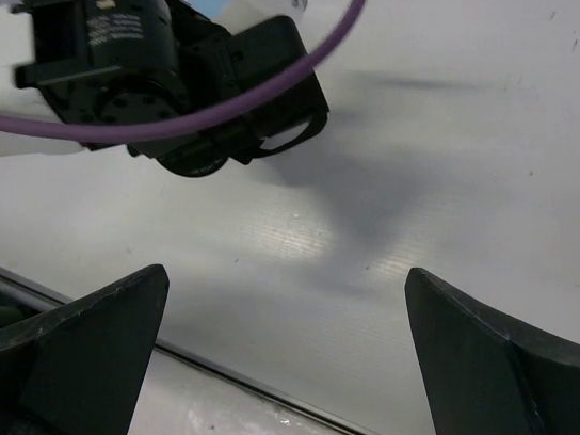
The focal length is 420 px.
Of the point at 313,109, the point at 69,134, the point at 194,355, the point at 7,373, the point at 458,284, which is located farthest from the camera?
the point at 194,355

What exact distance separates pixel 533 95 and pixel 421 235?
15.5cm

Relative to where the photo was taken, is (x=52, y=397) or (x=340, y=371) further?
(x=340, y=371)

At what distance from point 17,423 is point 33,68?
176 millimetres

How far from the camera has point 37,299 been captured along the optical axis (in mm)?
582

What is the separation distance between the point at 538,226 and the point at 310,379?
0.785 ft

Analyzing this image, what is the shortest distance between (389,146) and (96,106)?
278 millimetres

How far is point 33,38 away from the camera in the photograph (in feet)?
0.664

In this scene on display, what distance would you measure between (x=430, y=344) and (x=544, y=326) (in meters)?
0.255

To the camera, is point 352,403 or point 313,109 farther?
point 352,403

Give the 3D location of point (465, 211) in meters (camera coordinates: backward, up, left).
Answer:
(-0.362, 0.005, -0.154)

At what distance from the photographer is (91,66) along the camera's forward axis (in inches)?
7.63

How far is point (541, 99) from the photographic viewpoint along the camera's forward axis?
0.355m

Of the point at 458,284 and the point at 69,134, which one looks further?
the point at 458,284

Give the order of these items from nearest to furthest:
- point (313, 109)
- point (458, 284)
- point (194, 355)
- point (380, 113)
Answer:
point (313, 109)
point (458, 284)
point (380, 113)
point (194, 355)

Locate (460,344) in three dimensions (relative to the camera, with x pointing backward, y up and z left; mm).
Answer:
(-96, -30, -40)

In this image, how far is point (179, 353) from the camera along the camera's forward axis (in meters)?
0.462

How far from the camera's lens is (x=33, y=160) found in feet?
2.222

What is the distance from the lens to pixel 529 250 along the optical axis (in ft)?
1.088

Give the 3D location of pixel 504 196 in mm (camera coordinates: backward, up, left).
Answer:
(-349, 18, -183)

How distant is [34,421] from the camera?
3.10 inches

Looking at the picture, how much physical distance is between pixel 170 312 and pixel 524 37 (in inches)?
18.01

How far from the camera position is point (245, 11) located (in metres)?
0.310
